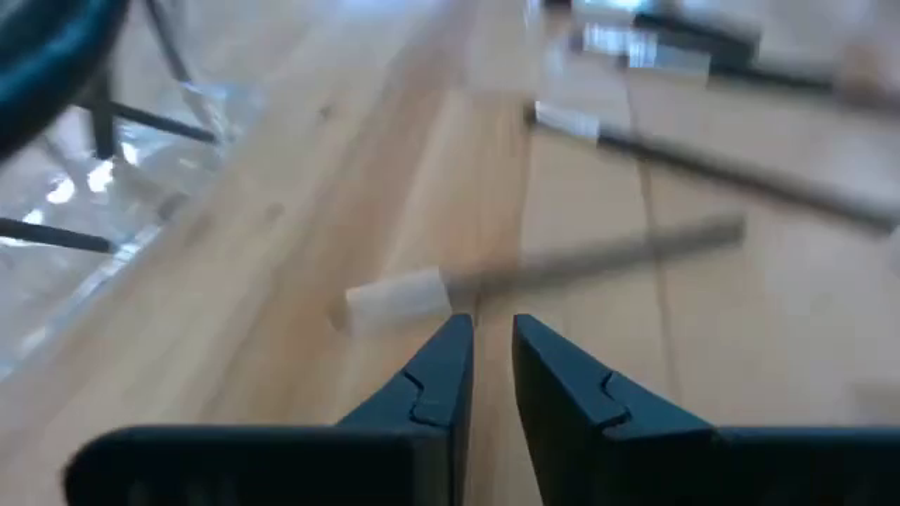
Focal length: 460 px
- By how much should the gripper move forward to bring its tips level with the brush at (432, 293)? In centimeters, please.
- 3.2 centimeters
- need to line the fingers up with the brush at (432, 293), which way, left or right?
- left
